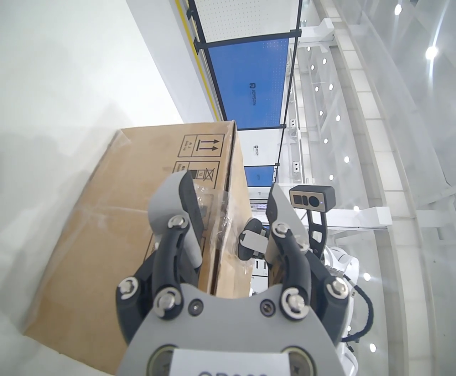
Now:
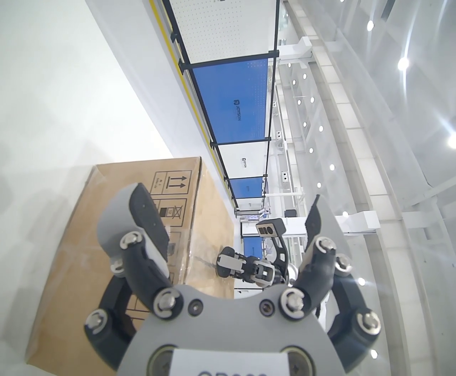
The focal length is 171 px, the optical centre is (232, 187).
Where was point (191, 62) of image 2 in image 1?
[207, 40]
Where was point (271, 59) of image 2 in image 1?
[292, 39]
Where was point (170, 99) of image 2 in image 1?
[184, 80]
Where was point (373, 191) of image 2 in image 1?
[389, 186]
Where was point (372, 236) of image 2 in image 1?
[383, 232]
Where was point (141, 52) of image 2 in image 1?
[157, 28]
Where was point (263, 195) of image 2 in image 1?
[273, 184]
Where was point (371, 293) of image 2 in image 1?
[375, 288]
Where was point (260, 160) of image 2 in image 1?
[273, 149]
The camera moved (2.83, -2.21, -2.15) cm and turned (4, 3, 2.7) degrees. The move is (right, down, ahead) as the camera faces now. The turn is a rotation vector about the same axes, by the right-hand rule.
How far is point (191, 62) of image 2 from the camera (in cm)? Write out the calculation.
Same point in image 1: (207, 40)
Lens distortion: too large to triangulate
Depth ≈ 195.8 cm
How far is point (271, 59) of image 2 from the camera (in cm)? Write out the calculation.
Same point in image 1: (292, 39)
Lens distortion: too large to triangulate
Depth ≈ 197.1 cm
